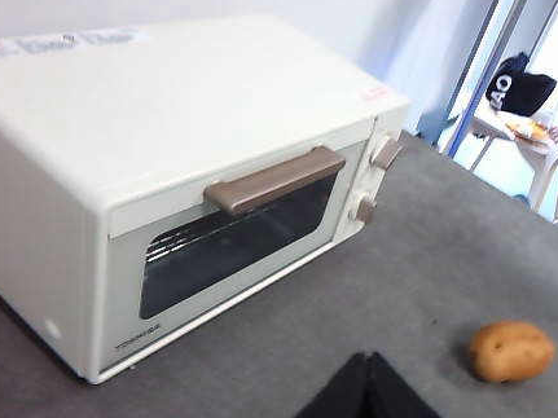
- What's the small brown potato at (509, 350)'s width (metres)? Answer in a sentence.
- The span of the small brown potato at (509, 350) from edge to edge is 0.060 metres.
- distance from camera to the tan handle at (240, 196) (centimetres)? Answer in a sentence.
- The distance from the camera to the tan handle at (240, 196) is 41.0 centimetres.
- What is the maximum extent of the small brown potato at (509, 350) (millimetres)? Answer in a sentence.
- The longest side of the small brown potato at (509, 350) is approximately 88 millimetres.
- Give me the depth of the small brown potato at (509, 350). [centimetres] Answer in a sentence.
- The estimated depth of the small brown potato at (509, 350) from the camera is 59.3 centimetres.
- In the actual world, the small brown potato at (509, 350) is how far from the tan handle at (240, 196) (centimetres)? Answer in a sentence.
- The direct distance between the small brown potato at (509, 350) and the tan handle at (240, 196) works out to 32.6 centimetres.
